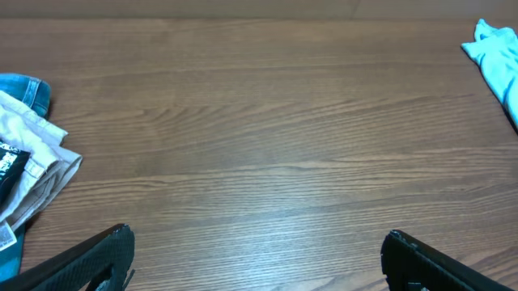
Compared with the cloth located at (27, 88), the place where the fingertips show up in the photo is lower.
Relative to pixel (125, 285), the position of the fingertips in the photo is higher.
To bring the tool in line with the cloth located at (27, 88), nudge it left.
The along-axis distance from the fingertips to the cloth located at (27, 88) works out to 29.4 cm.
